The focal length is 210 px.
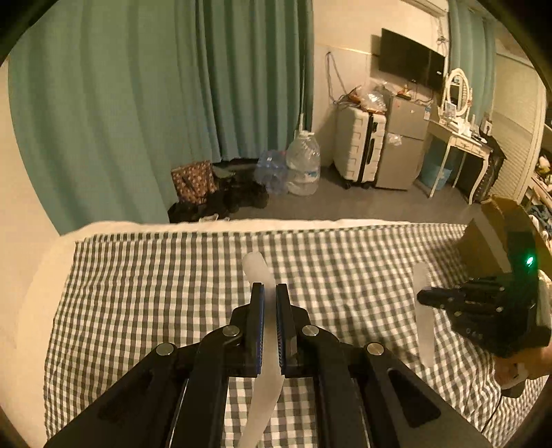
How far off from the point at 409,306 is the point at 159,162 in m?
1.239

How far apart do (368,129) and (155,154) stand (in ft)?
4.530

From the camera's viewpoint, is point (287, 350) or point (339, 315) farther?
point (339, 315)

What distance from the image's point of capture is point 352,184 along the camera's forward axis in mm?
1604

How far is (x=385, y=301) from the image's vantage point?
0.271 metres

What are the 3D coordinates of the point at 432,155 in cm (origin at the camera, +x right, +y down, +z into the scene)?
(157.4, -76.4, 145.5)

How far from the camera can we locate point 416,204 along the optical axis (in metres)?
1.459

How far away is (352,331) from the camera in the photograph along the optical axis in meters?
0.247

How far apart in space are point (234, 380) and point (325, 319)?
0.460 feet

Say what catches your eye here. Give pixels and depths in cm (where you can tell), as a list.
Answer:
- white suitcase (359, 148): 135.0 cm
- brown cardboard box (482, 242)
- curved white plastic strip (257, 267): 13.3 cm
- dressing table (459, 145)
- small fridge (404, 145): 128.2 cm
- grey-and-white checked cloth (155, 293): 28.0 cm

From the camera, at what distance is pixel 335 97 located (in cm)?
143.2

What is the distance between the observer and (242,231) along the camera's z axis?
359mm

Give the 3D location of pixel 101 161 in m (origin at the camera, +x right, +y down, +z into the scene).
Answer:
(-0.587, -0.264, 0.550)

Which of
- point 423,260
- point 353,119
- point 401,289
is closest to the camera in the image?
point 401,289

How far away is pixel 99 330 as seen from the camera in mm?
230

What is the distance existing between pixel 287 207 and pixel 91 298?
1.259m

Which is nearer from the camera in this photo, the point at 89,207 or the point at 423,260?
the point at 423,260

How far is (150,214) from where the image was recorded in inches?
36.01
